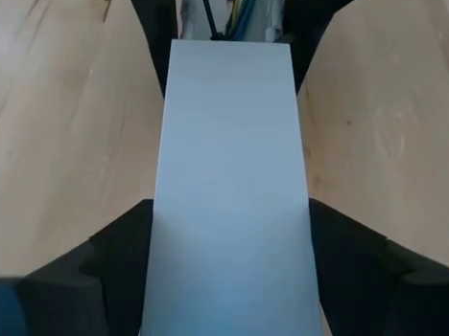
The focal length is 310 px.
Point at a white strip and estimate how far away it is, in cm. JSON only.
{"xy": [232, 280], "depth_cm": 8.4}
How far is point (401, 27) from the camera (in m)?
0.20
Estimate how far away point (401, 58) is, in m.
0.19
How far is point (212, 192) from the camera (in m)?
0.09
